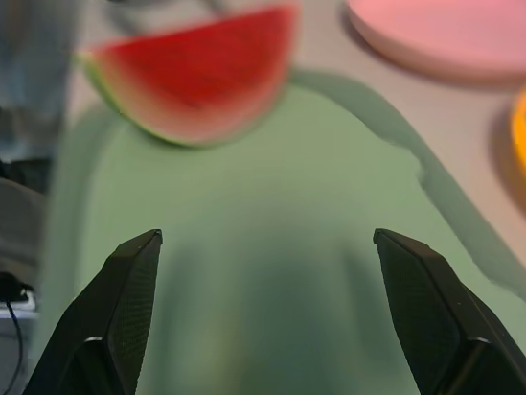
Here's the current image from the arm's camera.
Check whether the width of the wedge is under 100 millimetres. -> Yes.
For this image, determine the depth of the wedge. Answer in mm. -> 206
